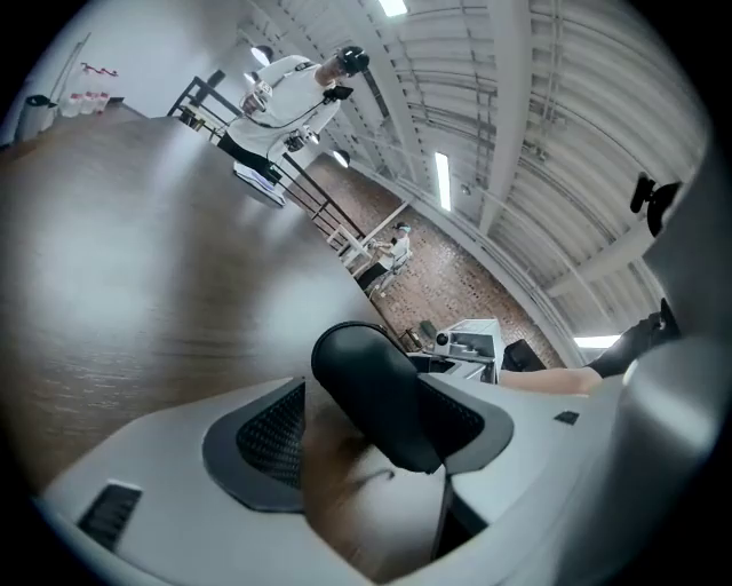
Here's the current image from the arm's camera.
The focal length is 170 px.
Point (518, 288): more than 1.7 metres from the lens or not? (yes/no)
yes
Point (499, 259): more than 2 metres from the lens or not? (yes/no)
yes
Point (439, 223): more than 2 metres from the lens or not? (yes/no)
yes
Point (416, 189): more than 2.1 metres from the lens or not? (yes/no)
yes
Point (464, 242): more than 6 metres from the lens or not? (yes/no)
no
